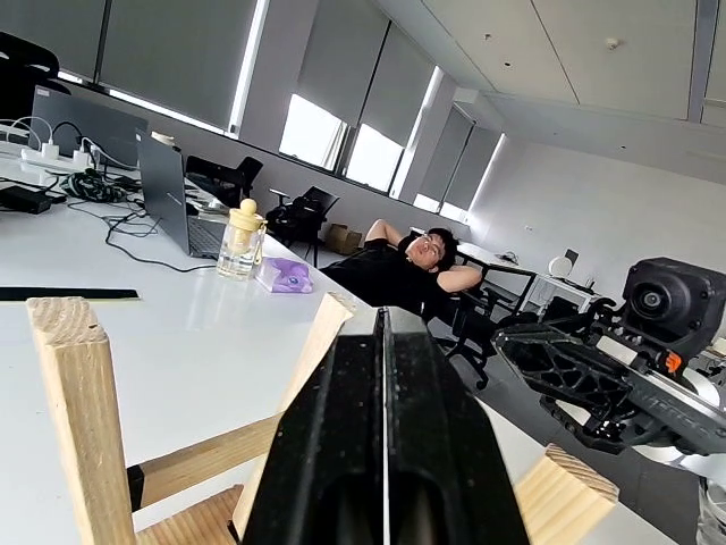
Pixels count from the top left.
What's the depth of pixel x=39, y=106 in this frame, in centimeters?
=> 108.3
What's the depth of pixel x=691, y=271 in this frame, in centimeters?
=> 20.7
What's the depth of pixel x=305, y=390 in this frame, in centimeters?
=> 6.4
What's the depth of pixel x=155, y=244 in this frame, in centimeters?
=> 83.8
